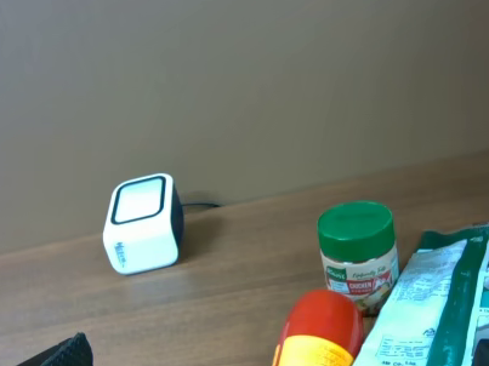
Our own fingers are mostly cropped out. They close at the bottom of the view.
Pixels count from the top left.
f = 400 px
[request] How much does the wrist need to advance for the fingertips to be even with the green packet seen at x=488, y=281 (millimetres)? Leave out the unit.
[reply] 163
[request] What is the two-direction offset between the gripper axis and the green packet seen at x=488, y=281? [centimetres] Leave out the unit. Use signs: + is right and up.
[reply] (14.6, -8.9)
